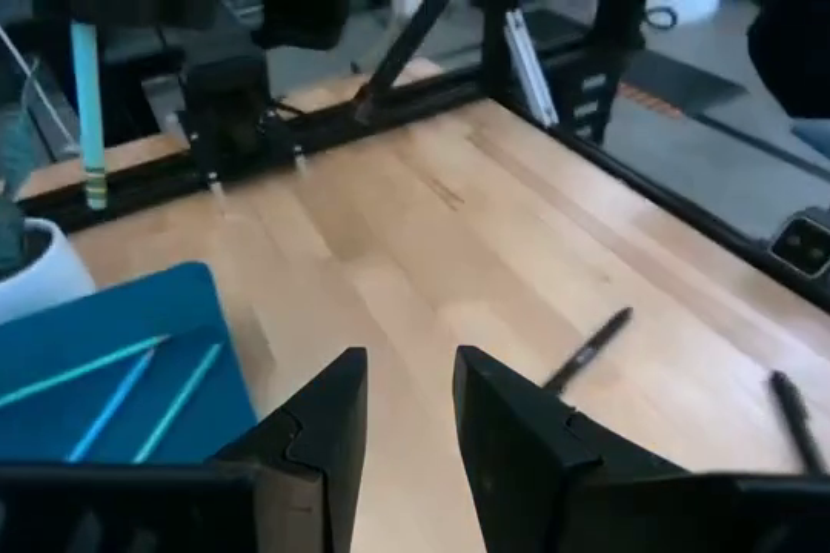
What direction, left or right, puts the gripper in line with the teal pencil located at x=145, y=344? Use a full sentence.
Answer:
In the photo, the teal pencil located at x=145, y=344 is found to the left of the gripper.
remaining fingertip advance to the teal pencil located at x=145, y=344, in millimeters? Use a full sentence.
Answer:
Along where the gripper points, the separation between its tips and the teal pencil located at x=145, y=344 is 291 millimeters.
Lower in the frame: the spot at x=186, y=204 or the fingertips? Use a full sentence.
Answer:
The fingertips are lower in the frame.
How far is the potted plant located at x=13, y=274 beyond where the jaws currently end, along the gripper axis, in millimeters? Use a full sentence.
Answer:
The forward offset of the potted plant located at x=13, y=274 from the gripper's fingertips along the approach axis is 296 millimeters.
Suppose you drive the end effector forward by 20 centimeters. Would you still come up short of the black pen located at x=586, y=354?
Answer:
yes
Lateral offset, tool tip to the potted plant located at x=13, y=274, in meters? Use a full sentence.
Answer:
The side offset from the fingertips to the potted plant located at x=13, y=274 works out to 0.311 meters left.
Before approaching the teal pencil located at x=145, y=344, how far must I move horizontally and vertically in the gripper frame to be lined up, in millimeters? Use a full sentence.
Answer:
To center the teal pencil located at x=145, y=344 on the tool axis, the gripper moves 205 millimeters left and 144 millimeters down.
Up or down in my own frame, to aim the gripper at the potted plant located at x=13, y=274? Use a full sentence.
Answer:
In the tool frame, pointing straight at the potted plant located at x=13, y=274 requires the gripper to move down.
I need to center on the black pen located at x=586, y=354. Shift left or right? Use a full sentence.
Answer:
Measured against the claw, the black pen located at x=586, y=354 lies right.
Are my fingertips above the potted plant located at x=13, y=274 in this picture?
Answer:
No.
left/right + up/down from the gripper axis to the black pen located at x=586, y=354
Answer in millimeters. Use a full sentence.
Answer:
The alignment correction needed for the black pen located at x=586, y=354 in the end effector's frame is 161 millimeters right and 131 millimeters down.
